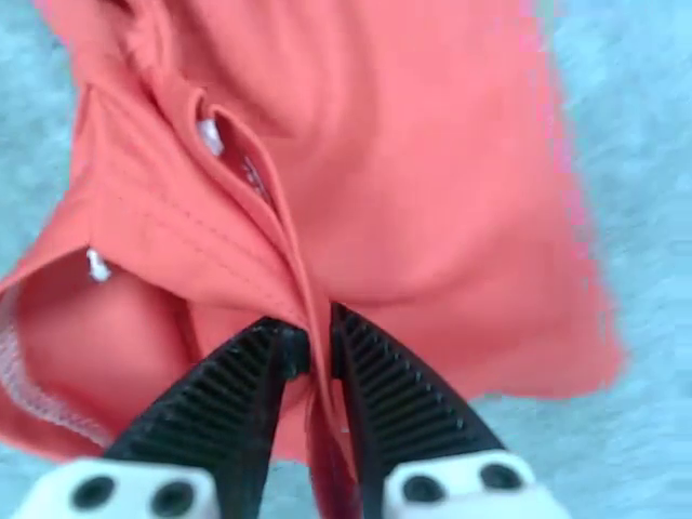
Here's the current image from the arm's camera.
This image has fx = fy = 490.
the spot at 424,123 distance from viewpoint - 15 centimetres
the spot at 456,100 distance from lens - 15 centimetres
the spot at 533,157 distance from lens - 16 centimetres
